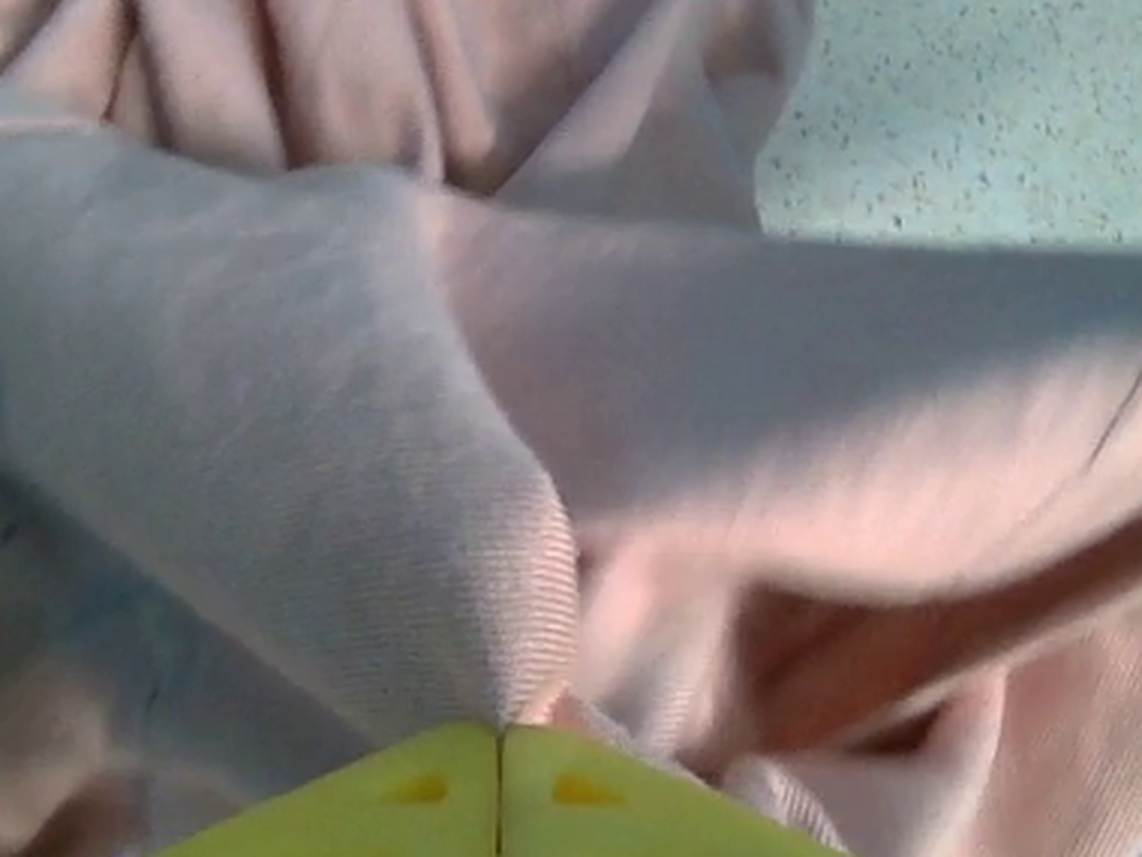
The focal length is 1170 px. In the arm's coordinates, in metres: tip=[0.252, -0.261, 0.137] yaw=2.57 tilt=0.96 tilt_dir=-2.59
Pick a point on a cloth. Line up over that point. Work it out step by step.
Cloth: pixel (166, 326)
Going straight down, the gripper lands at: (111, 789)
Error right in the image: about -0.023 m (as if seen from straight overhead; perspective puts the point's pixel right of the landing spot)
Error up in the image: about 0.046 m
Image right, in the arm's axes = (cos(yaw), sin(yaw)) = (cos(2.57), sin(2.57)) = (-0.841, 0.541)
Image up, in the arm's axes = (-sin(yaw), cos(yaw)) = (-0.541, -0.841)
Move = error right * image right + error up * image up = -0.023 * (-0.841, 0.541) + 0.046 * (-0.541, -0.841) = (-0.006, -0.051) m
Goal = tip + move = (0.252, -0.261) + (-0.006, -0.051) = (0.246, -0.312) m
Length of the move = sqrt((-0.006)^2 + (-0.051)^2) = 0.051 m
Lined up before moving (within 0.02 m)? 0.051 >= 0.02, so no
